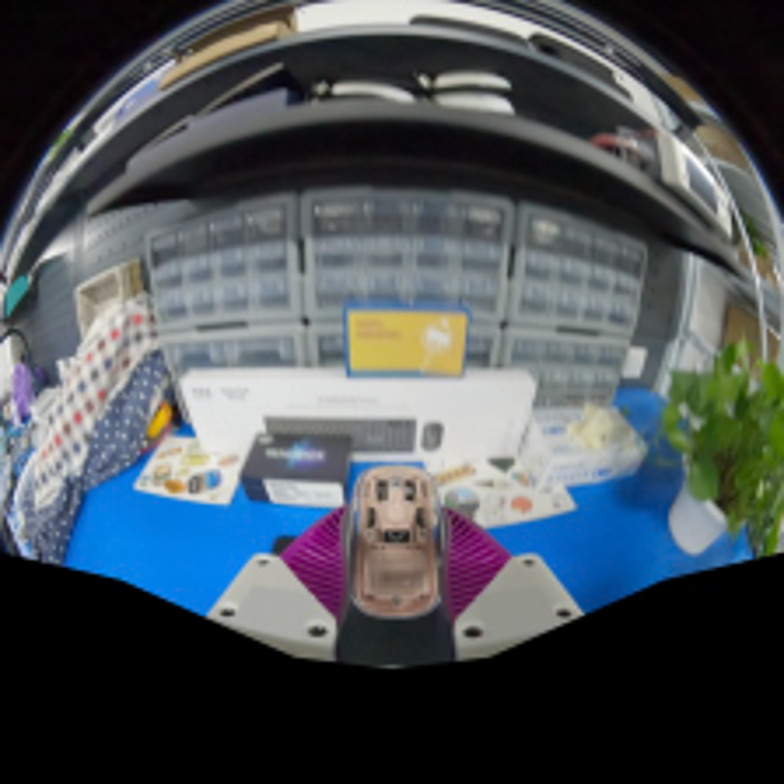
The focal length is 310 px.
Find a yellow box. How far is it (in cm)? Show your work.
Pixel: (407, 341)
Edge pixels: (348, 343), (463, 343)
Size in the image = 463 - 348 = 115 px
True size ~ 14.4 cm
Depth = focal length * true size / size in the image = 310 * 14.4 / 115 = 38.8 cm
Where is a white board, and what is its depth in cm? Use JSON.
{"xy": [351, 414], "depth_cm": 42.4}
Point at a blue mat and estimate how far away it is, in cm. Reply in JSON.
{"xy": [159, 544], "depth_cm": 28.2}
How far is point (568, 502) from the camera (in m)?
0.377
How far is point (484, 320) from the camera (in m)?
0.429
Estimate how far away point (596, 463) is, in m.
0.386
